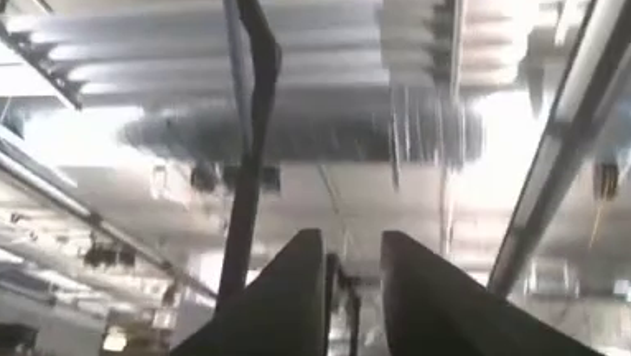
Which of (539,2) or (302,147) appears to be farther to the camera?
(302,147)

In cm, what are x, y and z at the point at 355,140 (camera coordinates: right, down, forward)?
(20.8, -19.6, 286.1)

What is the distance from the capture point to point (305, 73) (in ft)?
8.34

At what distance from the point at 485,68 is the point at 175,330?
3.69 meters

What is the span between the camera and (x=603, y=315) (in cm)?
428.7

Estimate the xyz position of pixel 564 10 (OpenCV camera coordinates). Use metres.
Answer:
(0.975, -0.656, 2.120)

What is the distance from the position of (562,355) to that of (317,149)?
289.5 cm

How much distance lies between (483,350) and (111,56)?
283.0 cm

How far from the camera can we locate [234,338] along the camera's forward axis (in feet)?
0.20

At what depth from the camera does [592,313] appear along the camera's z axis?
4.29m

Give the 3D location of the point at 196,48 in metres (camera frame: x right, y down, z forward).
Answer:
(-0.557, -0.605, 2.497)

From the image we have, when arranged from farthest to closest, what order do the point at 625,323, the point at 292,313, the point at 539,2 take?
the point at 625,323 > the point at 539,2 > the point at 292,313

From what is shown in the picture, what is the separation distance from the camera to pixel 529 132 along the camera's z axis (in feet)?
8.68

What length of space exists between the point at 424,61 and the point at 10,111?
2.40 metres

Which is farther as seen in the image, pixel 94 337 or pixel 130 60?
pixel 94 337

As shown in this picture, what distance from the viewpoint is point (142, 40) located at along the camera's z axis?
8.183ft

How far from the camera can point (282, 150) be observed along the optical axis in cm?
300.9

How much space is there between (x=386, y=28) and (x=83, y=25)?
138.8cm

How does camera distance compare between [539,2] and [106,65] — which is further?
[106,65]

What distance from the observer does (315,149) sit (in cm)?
295.3

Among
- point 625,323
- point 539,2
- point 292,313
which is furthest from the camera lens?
point 625,323

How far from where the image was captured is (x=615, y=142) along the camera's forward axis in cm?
270.0

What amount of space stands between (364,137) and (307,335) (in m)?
2.78
